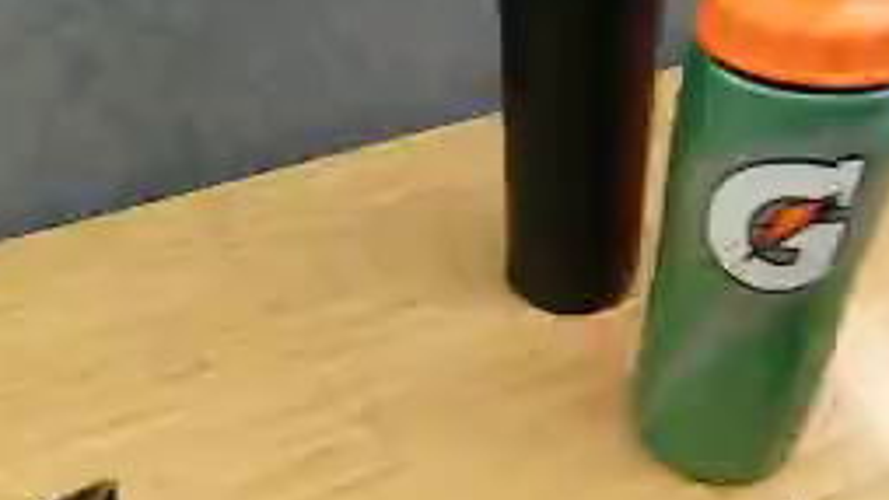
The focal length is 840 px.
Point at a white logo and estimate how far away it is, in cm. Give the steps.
Pixel: (778, 215)
Edge pixels: (708, 225), (848, 225)
Apparent size = 848 - 708 = 140 px
True size ~ 4.5 cm
Distance = focal length * true size / apparent size = 840 * 4.5 / 140 = 27.0 cm
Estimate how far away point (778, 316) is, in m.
0.302
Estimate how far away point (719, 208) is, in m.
0.282
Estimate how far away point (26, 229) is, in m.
0.560
